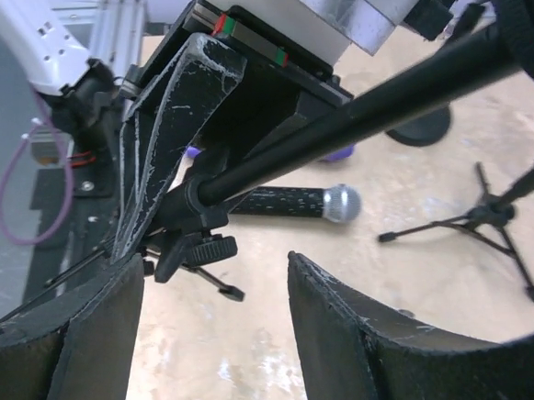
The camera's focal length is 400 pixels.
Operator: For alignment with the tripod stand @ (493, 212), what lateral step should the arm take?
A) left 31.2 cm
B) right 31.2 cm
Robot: B
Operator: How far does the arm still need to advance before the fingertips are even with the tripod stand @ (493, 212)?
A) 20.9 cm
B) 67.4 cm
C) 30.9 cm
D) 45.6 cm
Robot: A
